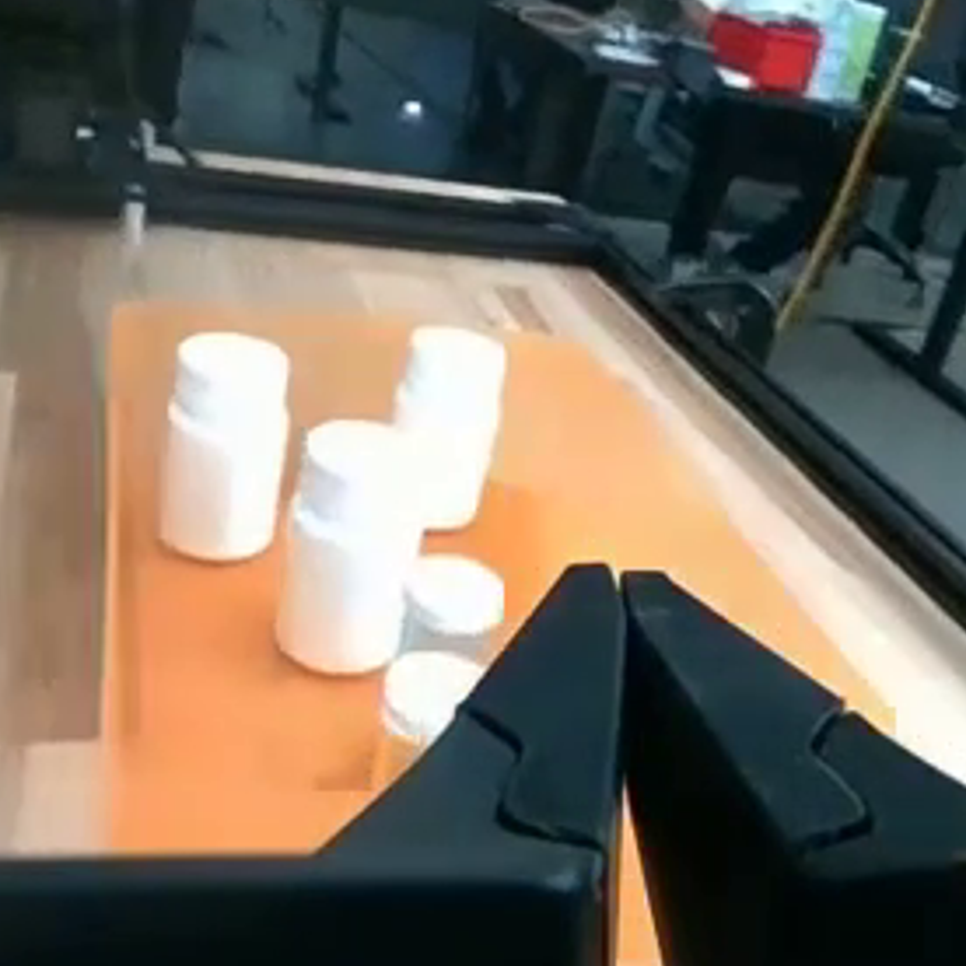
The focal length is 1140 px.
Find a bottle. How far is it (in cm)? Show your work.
Location: (229, 397)
Edges: (212, 557), (238, 338)
Size in the image = √((238 − 212)² + (557 − 338)²) = 221 px
Real size ≈ 7.7 cm
Depth = focal length × real size / size in the image = 1140 × 7.7 / 221 = 39.7 cm
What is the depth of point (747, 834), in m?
0.065
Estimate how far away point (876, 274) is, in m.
4.057
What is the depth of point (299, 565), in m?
0.345
